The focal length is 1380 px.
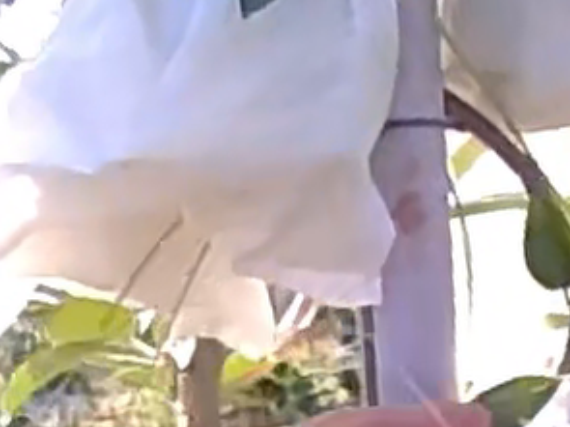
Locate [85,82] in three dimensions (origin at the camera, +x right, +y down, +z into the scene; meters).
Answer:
(-0.051, -0.033, 0.350)

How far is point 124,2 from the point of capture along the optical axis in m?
0.35

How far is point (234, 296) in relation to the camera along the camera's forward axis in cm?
47.8

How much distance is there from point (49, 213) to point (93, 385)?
0.20 m

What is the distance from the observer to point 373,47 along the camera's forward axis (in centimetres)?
36.8

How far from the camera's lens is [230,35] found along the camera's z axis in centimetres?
35.2

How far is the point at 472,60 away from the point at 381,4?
0.07 meters

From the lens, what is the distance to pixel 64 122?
0.35 metres

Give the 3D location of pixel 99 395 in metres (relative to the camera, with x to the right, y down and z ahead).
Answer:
(-0.077, 0.075, 0.569)

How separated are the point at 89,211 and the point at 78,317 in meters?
0.18

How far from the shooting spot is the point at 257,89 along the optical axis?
0.35m

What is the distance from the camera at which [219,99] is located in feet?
1.15

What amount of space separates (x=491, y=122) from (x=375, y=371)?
3.35 inches

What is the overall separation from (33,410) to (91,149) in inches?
9.31

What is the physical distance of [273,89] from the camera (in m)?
0.35

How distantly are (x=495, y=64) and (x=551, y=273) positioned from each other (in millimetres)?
67

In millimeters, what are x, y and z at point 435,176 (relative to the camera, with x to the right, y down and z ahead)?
(45, -11, 414)

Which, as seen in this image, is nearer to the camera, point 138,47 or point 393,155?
point 138,47

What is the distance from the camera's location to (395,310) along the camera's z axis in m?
0.42

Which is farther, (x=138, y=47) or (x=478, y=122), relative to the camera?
(x=478, y=122)
